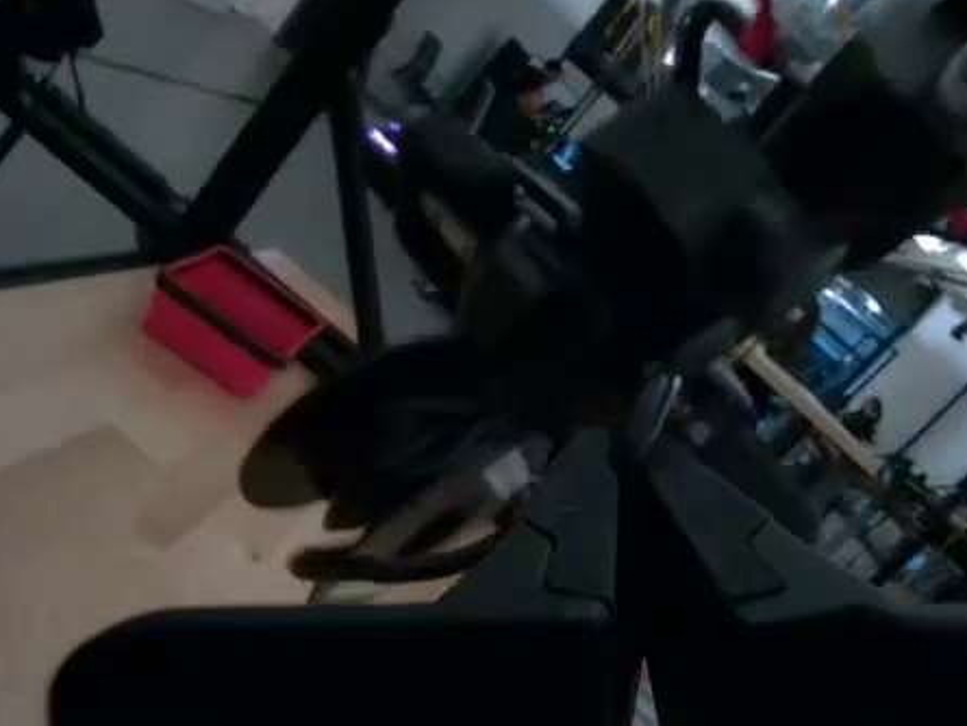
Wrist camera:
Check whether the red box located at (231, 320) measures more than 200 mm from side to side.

no

